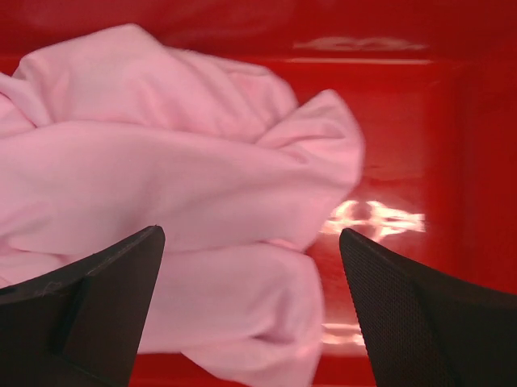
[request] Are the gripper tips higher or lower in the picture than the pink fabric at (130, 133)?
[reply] lower
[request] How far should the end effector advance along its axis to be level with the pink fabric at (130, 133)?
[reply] 86 mm
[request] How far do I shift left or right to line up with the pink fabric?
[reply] 81 mm to the left
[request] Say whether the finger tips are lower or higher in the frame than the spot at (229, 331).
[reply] higher
